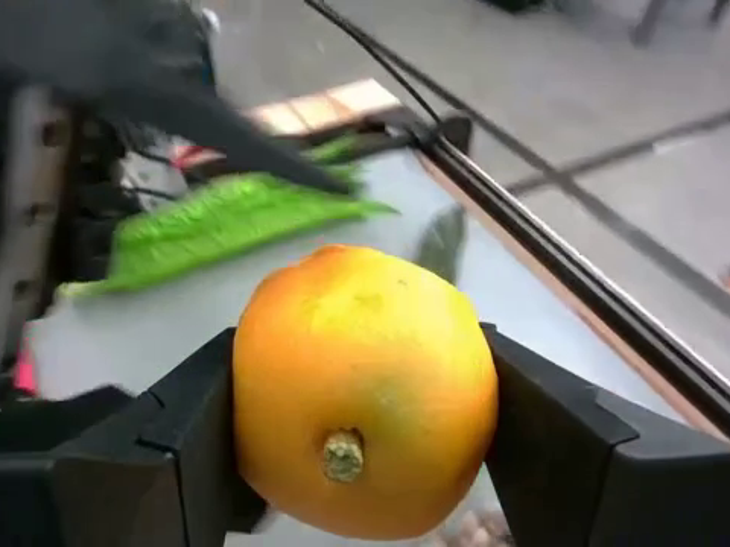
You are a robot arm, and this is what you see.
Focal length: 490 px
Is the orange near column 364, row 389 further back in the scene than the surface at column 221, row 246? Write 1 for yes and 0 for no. 0
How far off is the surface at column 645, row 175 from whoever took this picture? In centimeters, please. 198.1
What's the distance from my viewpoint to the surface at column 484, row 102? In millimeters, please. 2351
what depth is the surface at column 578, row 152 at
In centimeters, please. 207.2
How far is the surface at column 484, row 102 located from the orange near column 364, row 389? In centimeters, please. 247.9
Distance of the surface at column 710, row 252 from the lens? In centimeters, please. 169.4
